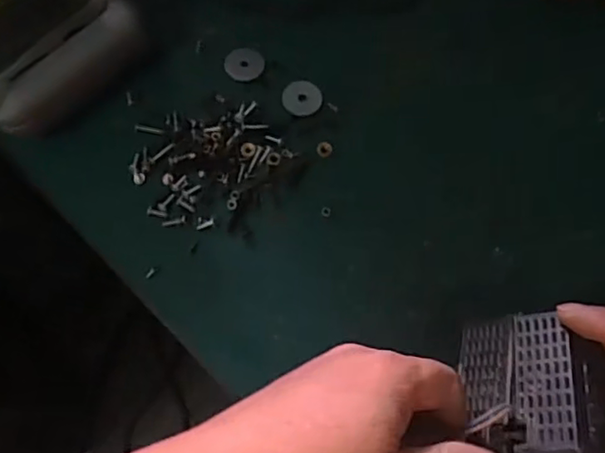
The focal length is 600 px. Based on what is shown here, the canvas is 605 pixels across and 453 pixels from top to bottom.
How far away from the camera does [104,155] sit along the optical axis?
431mm

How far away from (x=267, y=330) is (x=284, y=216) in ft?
0.265

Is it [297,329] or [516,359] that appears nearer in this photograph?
[516,359]

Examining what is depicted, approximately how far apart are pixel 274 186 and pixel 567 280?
21.7 centimetres

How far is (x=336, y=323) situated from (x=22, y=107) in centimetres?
25.4

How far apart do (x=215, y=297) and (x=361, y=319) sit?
0.327 ft

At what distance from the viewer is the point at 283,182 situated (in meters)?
0.435

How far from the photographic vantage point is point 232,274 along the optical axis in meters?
0.418

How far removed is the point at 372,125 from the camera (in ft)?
1.472

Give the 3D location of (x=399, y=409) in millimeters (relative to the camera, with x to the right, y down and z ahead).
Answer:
(36, 69, 226)

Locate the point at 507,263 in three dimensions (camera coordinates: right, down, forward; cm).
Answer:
(14.4, 2.6, 42.1)

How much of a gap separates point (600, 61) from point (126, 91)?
1.179ft

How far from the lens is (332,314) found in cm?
41.0

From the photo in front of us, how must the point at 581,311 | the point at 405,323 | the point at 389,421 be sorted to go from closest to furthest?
the point at 389,421 → the point at 581,311 → the point at 405,323

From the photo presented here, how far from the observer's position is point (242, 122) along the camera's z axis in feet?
1.460

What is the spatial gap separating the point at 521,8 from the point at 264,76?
212mm

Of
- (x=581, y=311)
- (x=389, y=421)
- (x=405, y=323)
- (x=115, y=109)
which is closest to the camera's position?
(x=389, y=421)

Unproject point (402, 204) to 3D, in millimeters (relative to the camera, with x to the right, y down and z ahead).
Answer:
(71, -16, 426)

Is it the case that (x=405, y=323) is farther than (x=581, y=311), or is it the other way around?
(x=405, y=323)

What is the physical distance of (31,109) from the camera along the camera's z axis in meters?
0.412

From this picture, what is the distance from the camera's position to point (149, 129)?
446 mm

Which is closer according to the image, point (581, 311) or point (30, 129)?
point (581, 311)

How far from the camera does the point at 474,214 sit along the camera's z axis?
1.410ft
